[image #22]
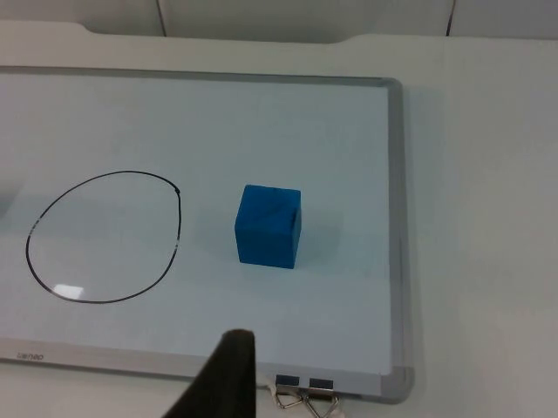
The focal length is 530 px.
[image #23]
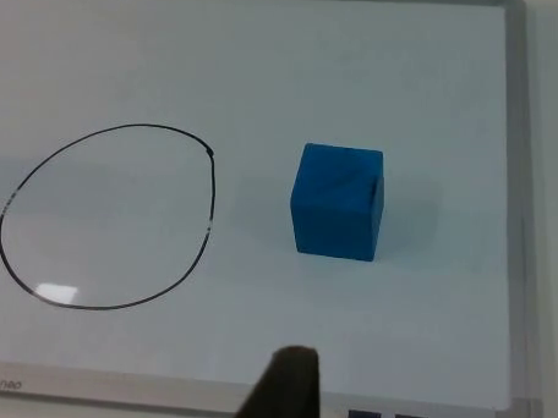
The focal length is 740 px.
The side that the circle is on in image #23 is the left.
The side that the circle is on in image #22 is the left.
